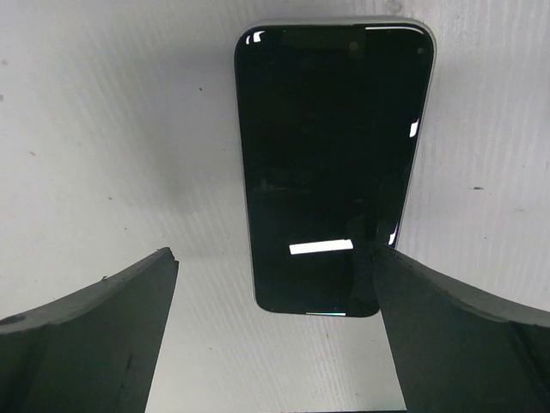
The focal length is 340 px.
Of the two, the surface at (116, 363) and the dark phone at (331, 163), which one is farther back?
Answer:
dark phone at (331, 163)
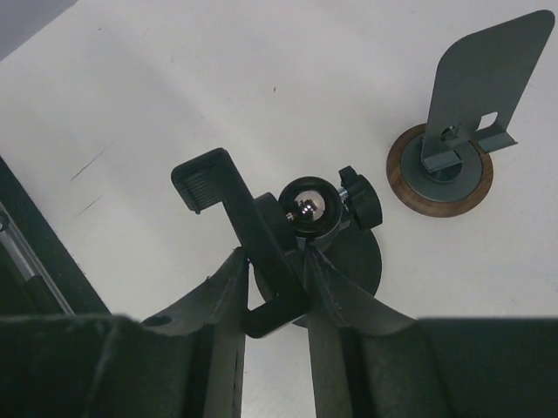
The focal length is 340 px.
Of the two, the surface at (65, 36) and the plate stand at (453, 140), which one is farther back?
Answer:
surface at (65, 36)
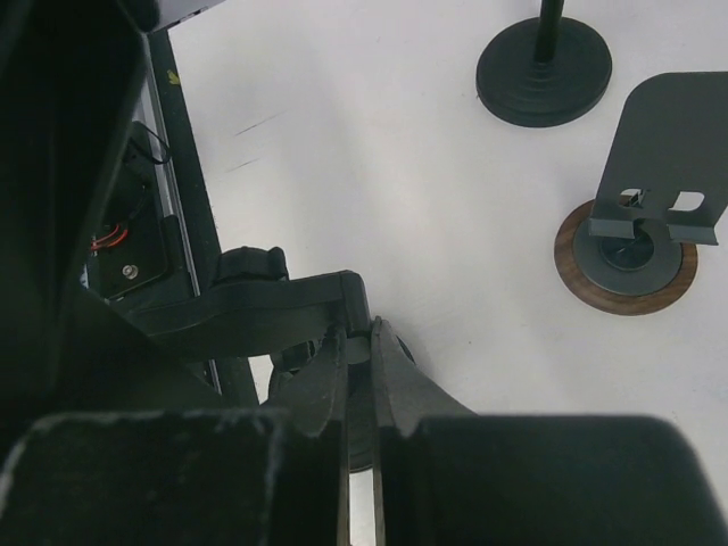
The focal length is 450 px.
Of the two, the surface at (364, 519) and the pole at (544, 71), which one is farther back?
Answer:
pole at (544, 71)
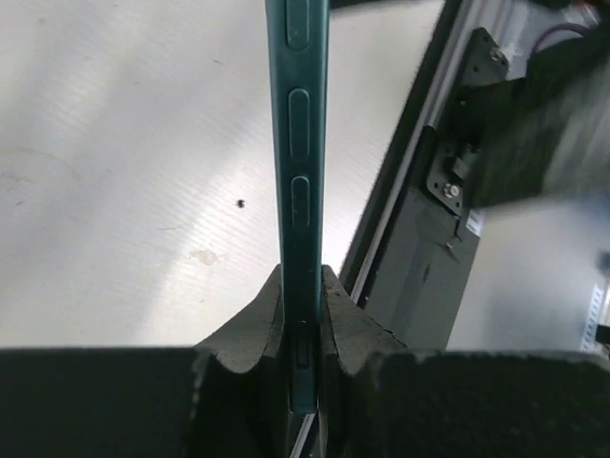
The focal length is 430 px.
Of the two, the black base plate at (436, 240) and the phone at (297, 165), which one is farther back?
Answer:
black base plate
